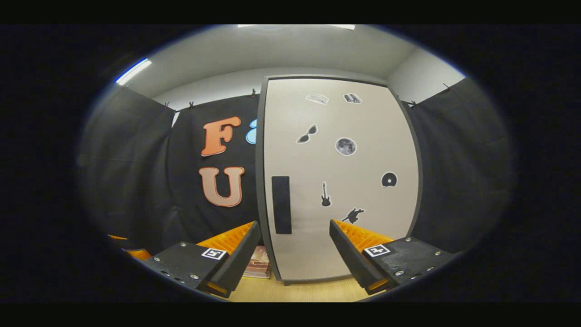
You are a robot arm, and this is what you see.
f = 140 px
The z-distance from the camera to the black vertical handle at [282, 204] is 278 mm.
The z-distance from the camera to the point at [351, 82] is 262 mm.
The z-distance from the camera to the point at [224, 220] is 827 mm.
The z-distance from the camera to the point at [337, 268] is 278 mm.
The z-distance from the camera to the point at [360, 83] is 259 mm.
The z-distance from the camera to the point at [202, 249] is 67 mm.
